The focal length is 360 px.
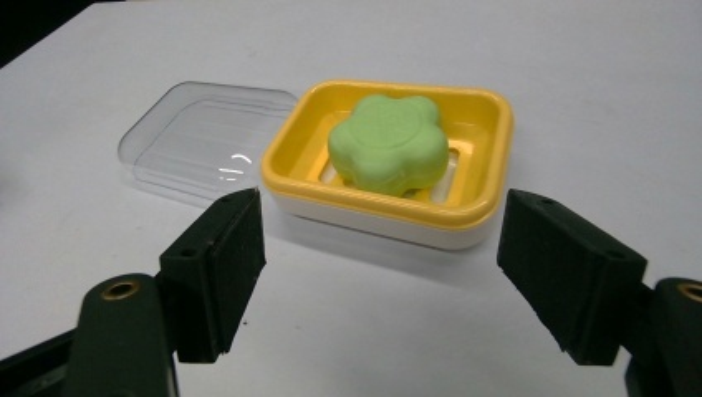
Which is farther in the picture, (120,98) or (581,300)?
(120,98)

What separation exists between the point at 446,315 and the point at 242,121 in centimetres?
21.6

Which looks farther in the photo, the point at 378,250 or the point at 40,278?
the point at 40,278

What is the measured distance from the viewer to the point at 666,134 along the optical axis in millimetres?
207

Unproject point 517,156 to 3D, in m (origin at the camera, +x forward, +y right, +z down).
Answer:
(0.218, 0.102, -0.025)

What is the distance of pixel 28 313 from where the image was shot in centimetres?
22.2

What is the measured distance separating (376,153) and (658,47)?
23.0 cm

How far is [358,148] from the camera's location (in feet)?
0.606

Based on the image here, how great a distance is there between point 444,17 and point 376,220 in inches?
9.41

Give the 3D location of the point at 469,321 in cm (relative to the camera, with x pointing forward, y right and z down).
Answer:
(16.8, 5.6, 5.8)

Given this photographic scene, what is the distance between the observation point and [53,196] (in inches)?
11.25

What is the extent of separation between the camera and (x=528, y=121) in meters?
0.233

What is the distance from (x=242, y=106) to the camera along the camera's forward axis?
1.002ft

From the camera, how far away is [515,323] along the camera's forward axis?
16.3 cm

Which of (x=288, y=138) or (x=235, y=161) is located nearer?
(x=288, y=138)

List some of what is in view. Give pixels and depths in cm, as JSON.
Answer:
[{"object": "soap dish", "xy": [305, 182], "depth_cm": 19.0}]

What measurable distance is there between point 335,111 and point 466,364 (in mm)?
173

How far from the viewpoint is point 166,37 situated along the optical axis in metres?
0.414
